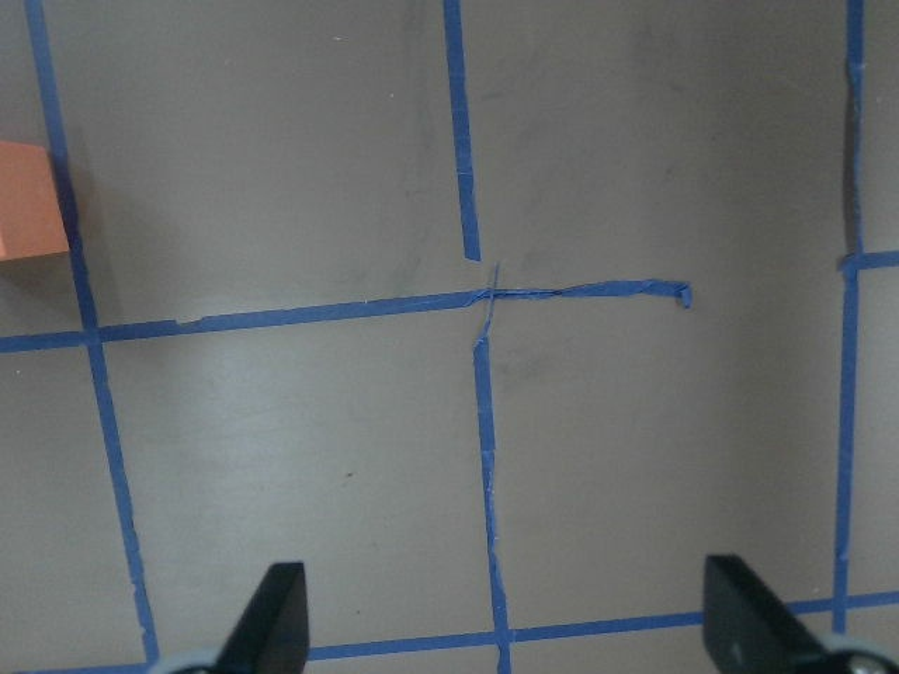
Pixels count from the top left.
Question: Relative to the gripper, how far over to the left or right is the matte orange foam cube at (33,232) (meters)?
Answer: 0.250 metres to the left.

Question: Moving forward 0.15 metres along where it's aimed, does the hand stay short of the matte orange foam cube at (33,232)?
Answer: Yes.

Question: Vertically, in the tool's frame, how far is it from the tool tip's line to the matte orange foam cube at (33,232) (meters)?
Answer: 0.096 metres up.

